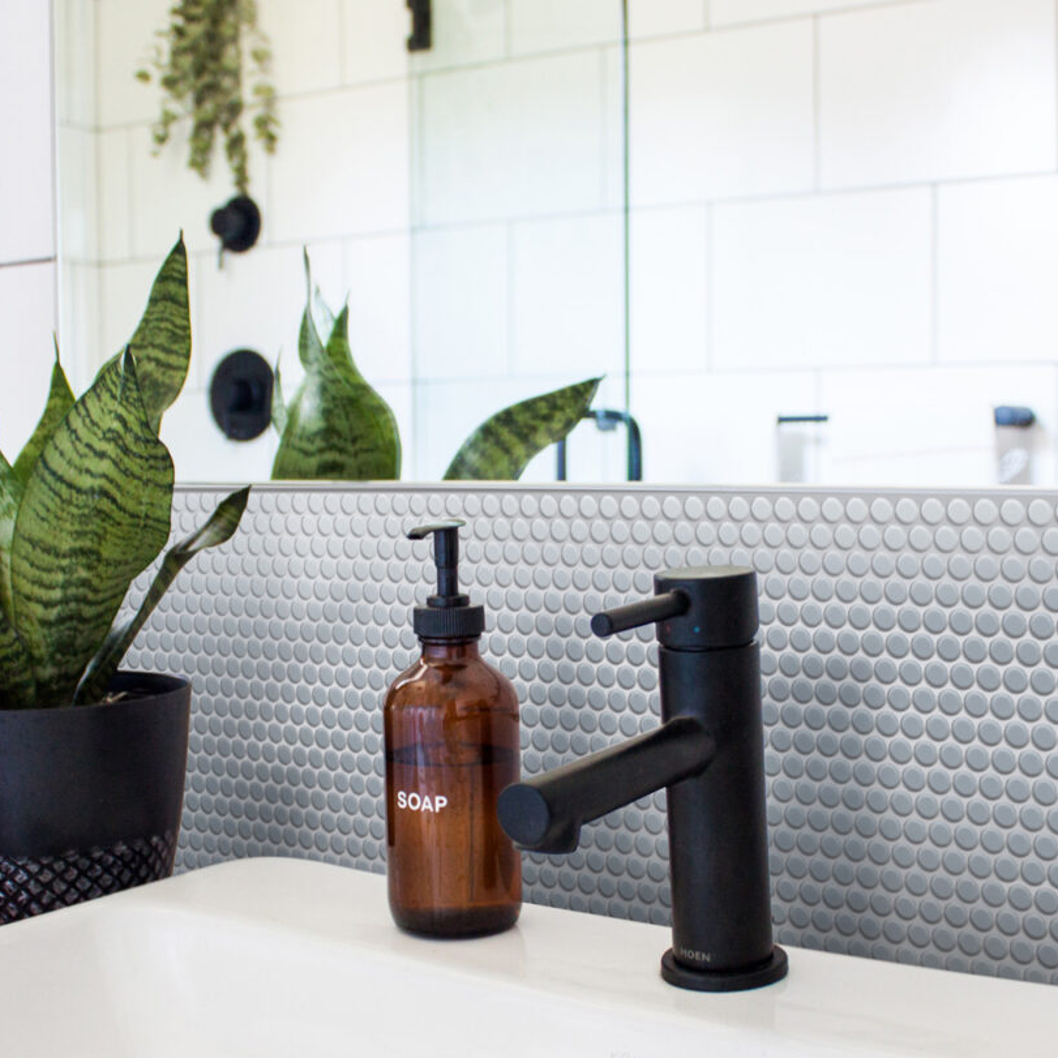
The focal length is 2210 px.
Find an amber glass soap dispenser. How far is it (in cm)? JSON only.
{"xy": [452, 767], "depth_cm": 100.4}
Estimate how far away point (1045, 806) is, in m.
0.979
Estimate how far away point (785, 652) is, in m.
1.035
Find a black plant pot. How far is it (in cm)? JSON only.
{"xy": [38, 796], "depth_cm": 107.2}
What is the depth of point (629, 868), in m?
1.089
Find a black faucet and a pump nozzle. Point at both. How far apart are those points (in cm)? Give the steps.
Black faucet: pixel (690, 778), depth ≈ 92.5 cm
Pump nozzle: pixel (446, 592), depth ≈ 100.6 cm
Offset in the image plane ≈ 12.9 cm
Depth offset = 100.6 - 92.5 = 8.1 cm
Straight-line distance = √(offset in the image plane² + depth offset²) = √(12.9² + 8.1²) = 15.2 cm
